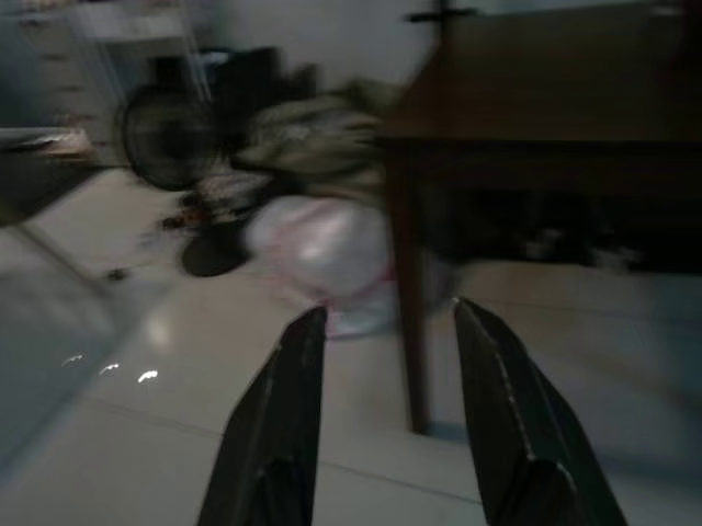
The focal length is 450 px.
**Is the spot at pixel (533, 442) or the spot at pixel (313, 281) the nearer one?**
the spot at pixel (533, 442)

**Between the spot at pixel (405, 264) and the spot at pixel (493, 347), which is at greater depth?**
the spot at pixel (405, 264)

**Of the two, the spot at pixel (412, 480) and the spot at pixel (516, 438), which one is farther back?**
the spot at pixel (412, 480)

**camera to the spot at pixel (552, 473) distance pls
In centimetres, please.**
6.6 cm

